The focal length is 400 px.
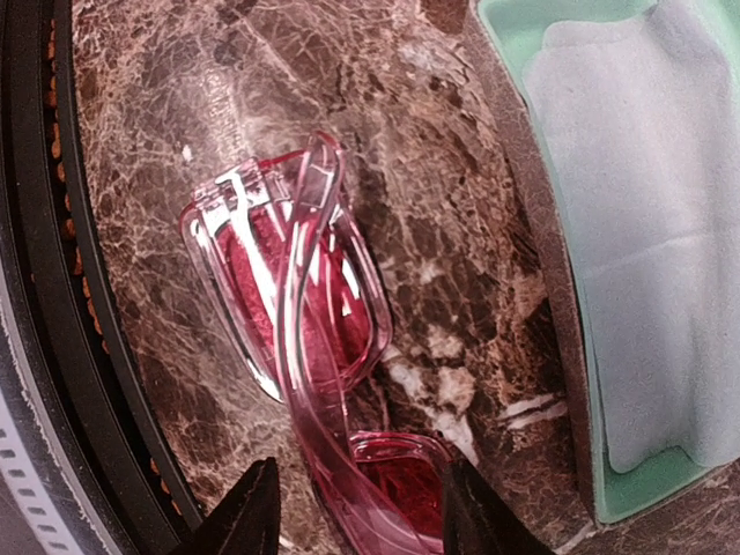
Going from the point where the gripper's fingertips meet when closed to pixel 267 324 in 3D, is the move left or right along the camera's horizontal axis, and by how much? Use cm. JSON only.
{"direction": "left", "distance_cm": 2.6}

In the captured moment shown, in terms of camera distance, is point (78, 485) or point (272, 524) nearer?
point (272, 524)

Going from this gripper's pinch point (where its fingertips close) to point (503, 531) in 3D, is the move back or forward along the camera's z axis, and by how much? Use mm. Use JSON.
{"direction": "back", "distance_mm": 34}

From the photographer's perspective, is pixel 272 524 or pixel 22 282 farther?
pixel 22 282

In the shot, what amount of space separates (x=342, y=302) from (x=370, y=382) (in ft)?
0.079

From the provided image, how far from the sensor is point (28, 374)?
12.0 cm

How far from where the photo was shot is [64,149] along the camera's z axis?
0.112 m

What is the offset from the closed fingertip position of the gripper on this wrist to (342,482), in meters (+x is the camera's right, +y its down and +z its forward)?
(-0.005, 0.010, 0.015)

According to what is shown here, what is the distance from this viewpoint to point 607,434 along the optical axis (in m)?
0.100

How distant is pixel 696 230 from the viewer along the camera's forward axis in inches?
3.36

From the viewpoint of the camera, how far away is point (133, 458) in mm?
121

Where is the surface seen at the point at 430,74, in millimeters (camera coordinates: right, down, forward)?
(20, -56, 99)

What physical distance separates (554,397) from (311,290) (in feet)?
0.255

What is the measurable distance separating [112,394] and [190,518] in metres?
0.054

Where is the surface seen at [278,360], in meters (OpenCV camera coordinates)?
(-0.023, 0.023, 0.108)

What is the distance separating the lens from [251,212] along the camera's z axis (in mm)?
106

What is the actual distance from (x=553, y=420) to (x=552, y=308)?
0.036m

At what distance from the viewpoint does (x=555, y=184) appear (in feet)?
0.271

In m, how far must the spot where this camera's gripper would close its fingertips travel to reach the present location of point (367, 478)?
0.019

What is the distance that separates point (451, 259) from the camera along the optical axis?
0.104 metres

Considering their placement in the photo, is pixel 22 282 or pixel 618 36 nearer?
pixel 618 36

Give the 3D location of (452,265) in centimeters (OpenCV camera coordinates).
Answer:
(2.5, -0.3, 10.4)

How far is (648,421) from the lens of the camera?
0.098m

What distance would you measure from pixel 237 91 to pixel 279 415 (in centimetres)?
9.7

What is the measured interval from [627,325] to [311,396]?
93 mm
